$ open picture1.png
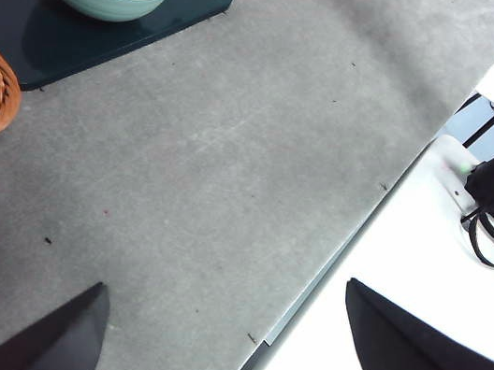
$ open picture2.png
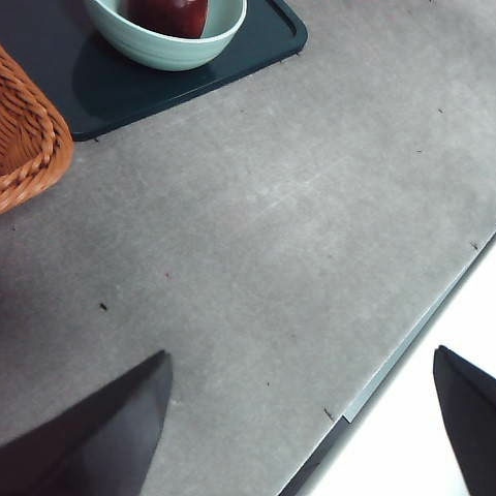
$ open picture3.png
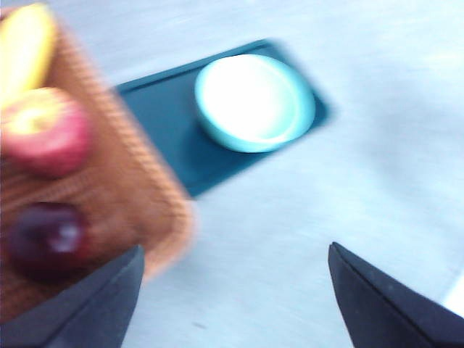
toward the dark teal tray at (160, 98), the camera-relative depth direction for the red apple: farther
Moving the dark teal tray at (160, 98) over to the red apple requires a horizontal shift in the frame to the left.
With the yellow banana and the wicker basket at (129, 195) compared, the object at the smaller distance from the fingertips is the wicker basket.
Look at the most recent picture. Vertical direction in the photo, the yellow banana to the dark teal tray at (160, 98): down.
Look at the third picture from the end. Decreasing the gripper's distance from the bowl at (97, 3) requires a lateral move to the left.
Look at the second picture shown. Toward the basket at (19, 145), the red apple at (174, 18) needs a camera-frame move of 6.4 cm to the left, 11.1 cm down and 8.1 cm back.
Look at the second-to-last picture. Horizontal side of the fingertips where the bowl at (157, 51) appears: left
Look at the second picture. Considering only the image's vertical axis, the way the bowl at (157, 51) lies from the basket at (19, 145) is up.
